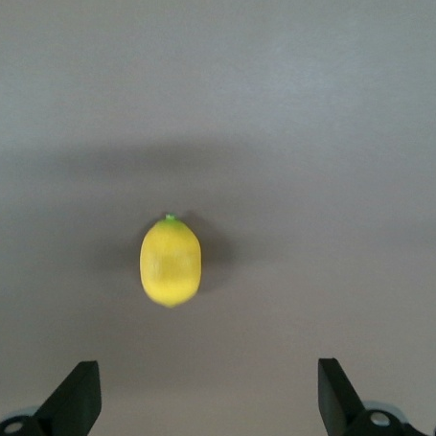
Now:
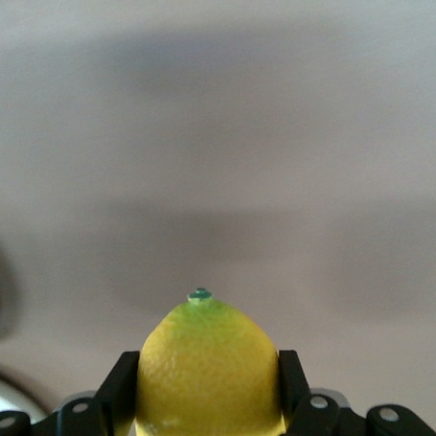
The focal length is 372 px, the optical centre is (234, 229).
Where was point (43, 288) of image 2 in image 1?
out of view
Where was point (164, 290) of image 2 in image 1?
out of view
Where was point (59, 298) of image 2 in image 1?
out of view
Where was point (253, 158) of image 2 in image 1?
[43, 232]
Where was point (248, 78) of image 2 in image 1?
[35, 189]
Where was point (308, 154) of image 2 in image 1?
[73, 230]
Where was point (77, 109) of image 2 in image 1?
out of view
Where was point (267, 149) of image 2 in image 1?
[50, 227]
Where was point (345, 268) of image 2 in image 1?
[107, 299]
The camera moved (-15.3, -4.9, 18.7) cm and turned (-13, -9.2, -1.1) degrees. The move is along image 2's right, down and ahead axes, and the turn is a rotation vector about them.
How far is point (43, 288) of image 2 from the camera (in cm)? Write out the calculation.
In image 1: out of view, so can't triangulate
Estimated depth ≈ 32.3 cm
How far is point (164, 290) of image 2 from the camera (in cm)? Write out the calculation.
In image 1: out of view, so can't triangulate
Estimated depth ≈ 29.9 cm
